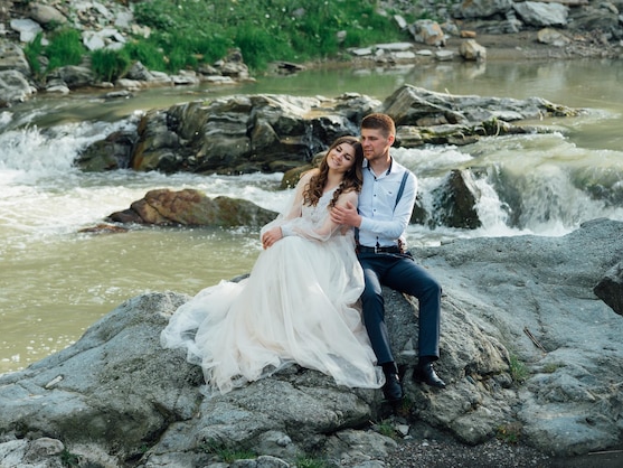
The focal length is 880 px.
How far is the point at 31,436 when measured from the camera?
5.08m

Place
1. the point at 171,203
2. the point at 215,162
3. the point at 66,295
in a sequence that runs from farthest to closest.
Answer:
the point at 215,162
the point at 171,203
the point at 66,295

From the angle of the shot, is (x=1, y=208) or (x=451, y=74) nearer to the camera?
(x=1, y=208)

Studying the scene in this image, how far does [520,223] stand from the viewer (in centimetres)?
1378

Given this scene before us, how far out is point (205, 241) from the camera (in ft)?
42.0

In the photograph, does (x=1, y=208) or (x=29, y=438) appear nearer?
(x=29, y=438)

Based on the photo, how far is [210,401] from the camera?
519 centimetres

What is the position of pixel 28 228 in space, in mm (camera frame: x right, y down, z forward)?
(-4359, -78, 13565)

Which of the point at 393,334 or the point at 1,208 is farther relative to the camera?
the point at 1,208

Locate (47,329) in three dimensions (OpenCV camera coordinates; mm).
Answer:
(-2813, 1019, 9385)

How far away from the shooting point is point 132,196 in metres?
15.8

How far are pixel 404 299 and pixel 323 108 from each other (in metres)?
14.5

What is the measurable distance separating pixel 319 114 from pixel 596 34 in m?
20.0

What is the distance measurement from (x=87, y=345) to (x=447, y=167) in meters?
10.1

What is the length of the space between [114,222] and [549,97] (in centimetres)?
1320

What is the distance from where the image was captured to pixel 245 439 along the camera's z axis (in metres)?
4.83

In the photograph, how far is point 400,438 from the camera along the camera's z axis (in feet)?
16.9

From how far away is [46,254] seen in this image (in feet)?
40.0

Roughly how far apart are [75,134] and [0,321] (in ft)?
34.7

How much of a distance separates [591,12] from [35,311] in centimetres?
3092

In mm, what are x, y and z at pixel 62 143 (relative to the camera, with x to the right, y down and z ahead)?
(-5440, -1964, 19207)

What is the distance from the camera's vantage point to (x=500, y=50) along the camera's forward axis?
33.6 metres

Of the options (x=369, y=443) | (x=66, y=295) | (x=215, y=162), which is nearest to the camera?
(x=369, y=443)
